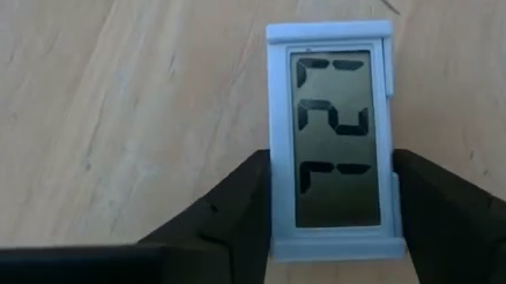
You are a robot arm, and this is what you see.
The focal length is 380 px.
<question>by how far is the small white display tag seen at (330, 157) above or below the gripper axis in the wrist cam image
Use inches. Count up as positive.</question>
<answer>+0.4</answer>
